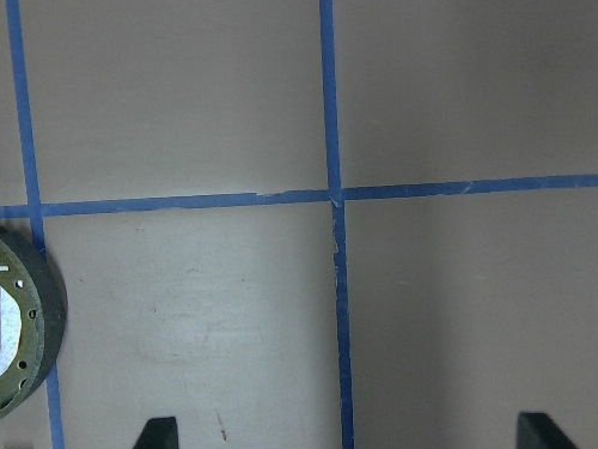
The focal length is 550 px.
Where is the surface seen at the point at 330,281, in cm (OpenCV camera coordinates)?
(2.6, 4.6, 44.6)

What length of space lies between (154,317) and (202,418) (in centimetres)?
9.3

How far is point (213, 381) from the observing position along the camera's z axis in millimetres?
456

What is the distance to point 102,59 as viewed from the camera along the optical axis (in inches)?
16.93

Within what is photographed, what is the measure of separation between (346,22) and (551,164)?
0.195 m

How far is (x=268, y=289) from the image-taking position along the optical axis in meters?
0.448

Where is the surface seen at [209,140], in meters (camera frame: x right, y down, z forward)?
(-0.070, -0.066, 0.436)

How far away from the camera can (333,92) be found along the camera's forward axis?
431 mm

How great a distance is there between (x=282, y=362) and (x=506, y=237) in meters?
0.206

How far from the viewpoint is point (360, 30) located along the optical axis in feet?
1.397

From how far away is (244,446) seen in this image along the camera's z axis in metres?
0.462

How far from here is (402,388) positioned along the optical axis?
0.455 m

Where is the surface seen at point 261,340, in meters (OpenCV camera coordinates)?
(-0.031, 0.095, 0.452)

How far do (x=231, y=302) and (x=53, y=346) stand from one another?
0.478 ft

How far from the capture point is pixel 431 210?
0.440 metres

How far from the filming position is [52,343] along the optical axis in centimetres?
44.0

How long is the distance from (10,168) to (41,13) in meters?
0.122

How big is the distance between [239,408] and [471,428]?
19.3 centimetres
